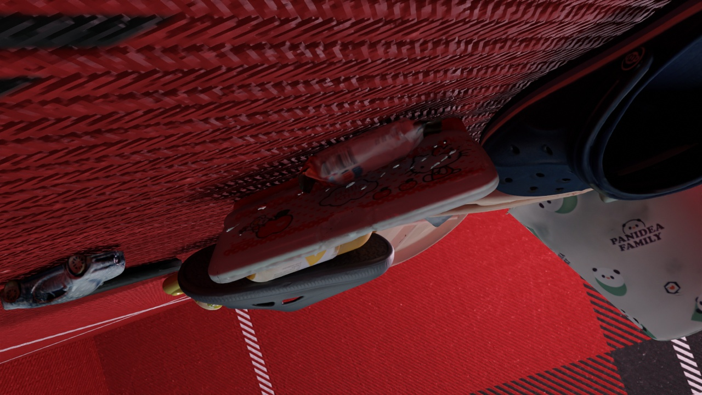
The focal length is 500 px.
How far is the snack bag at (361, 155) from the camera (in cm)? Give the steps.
Edges: (298, 181), (440, 122)
True size ≈ 10.2 cm
Apparent size = √((440 − 298)² + (181 − 122)²) = 154 px
Distance from the camera = focal length × true size ÷ apparent size = 500 × 10.2 ÷ 154 = 33.1 cm
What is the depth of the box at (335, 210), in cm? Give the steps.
Edges: (208, 265), (487, 155)
True size ≈ 22.8 cm
Apparent size = √((487 − 208)² + (265 − 155)²) = 300 px
Distance from the camera = focal length × true size ÷ apparent size = 500 × 22.8 ÷ 300 = 38.0 cm
